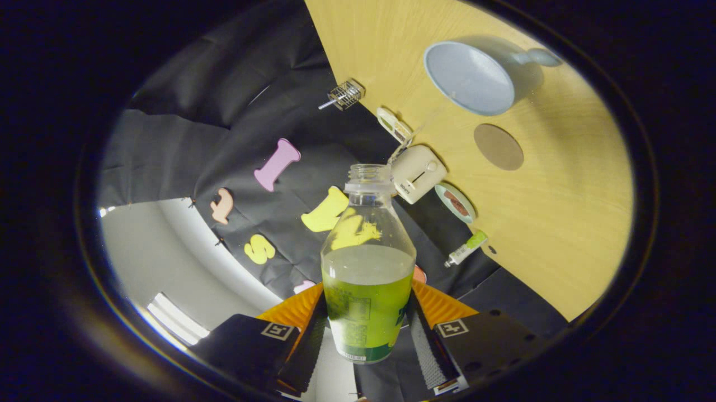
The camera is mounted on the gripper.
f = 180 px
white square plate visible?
nope
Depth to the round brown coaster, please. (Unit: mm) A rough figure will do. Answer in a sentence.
The camera is 258mm from the round brown coaster.
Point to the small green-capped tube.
[465, 248]
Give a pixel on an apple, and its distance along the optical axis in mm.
I don't see the apple anywhere in the frame.
